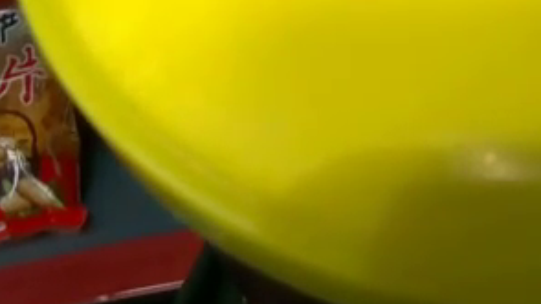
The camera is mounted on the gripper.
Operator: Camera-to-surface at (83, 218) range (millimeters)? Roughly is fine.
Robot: 459 millimeters
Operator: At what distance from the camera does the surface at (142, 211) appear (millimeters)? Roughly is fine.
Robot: 449 millimeters
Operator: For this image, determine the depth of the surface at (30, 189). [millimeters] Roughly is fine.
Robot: 466 millimeters
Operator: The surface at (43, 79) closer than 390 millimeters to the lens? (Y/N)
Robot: N
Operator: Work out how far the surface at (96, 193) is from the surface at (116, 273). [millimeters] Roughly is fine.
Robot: 77 millimeters
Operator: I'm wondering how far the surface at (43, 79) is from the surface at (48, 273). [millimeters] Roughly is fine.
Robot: 156 millimeters
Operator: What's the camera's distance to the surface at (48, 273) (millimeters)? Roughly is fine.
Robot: 450 millimeters
